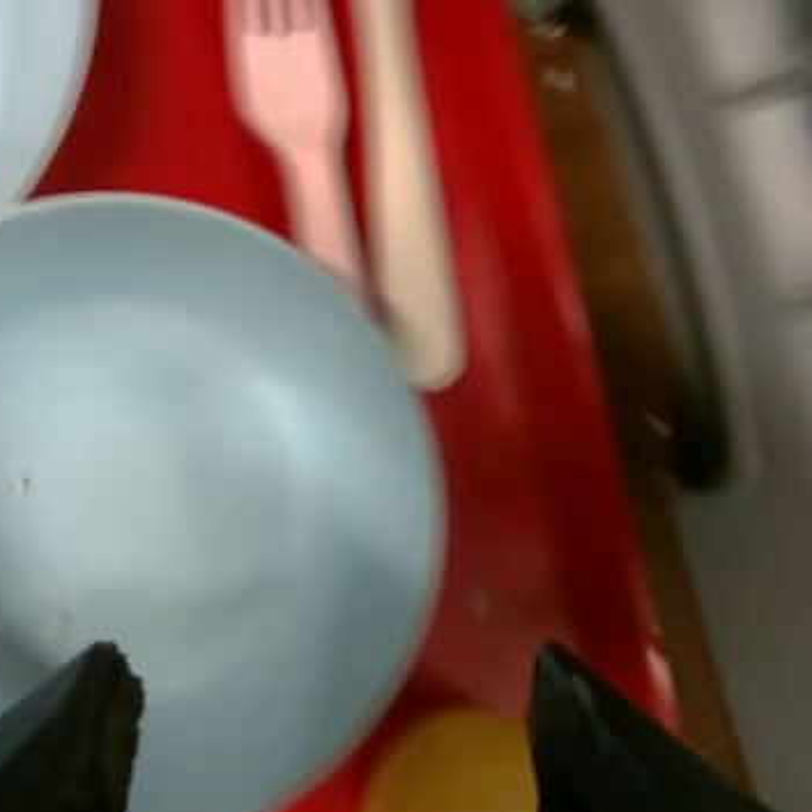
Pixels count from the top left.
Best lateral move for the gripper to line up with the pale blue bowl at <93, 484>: left.
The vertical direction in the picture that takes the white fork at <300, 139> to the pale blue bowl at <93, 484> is down.
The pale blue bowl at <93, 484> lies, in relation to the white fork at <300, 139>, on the left side of it in the image.
